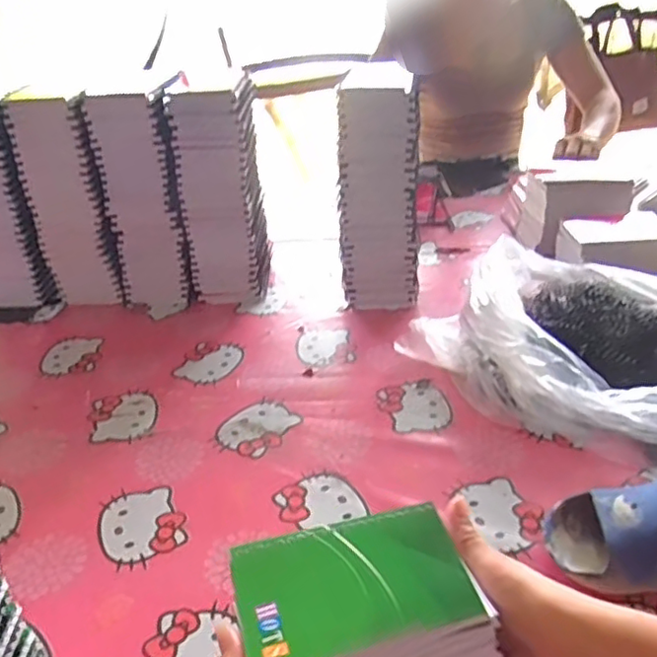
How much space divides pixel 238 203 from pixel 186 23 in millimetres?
1200

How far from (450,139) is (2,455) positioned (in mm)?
1197

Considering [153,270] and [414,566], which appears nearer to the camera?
[414,566]

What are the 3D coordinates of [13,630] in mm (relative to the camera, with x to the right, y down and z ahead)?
(-184, 176, 358)

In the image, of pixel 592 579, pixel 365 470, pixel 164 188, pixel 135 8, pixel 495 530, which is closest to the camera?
pixel 592 579

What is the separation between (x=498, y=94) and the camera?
55.62 inches

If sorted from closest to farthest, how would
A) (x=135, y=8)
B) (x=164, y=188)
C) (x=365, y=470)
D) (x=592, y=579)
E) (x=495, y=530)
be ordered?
(x=592, y=579) < (x=495, y=530) < (x=365, y=470) < (x=164, y=188) < (x=135, y=8)

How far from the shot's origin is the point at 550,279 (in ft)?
2.630

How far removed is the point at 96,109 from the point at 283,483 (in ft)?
1.673

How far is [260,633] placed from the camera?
32.8 cm

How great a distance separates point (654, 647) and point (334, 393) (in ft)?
1.400

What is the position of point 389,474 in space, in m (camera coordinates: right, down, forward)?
(0.058, 0.140, 0.591)

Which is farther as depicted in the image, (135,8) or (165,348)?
(135,8)

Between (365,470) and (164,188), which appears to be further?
(164,188)

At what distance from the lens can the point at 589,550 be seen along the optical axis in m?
0.495

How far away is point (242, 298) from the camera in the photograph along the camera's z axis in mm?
874

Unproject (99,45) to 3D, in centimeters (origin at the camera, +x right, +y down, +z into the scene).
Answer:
(-70.9, -87.3, 189.7)

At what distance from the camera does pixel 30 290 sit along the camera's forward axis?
2.861 ft

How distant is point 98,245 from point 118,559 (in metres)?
0.460

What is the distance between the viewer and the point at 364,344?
0.773 meters

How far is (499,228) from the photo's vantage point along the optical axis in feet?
3.494

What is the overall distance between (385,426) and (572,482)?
0.188m

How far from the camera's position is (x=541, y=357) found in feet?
1.964
